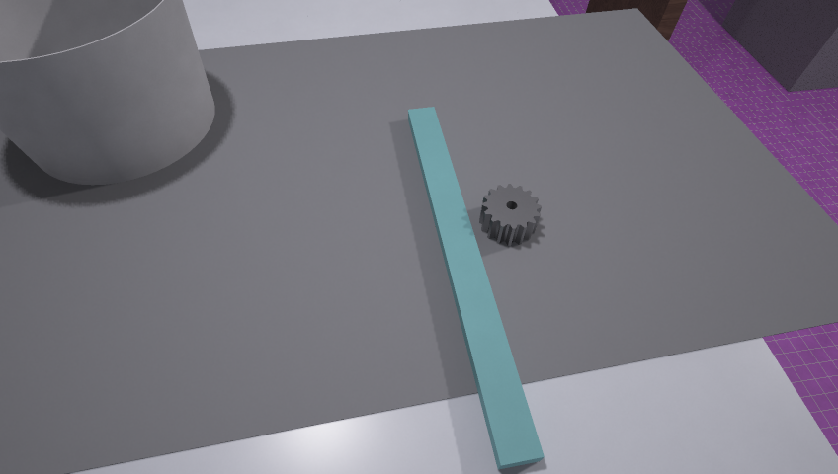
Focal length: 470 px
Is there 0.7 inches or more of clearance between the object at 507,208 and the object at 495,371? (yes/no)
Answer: no
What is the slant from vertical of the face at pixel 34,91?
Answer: 4°
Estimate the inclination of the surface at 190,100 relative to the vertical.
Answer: 5°
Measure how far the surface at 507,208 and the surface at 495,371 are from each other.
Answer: 4.7 inches
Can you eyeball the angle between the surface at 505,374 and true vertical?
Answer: 90°
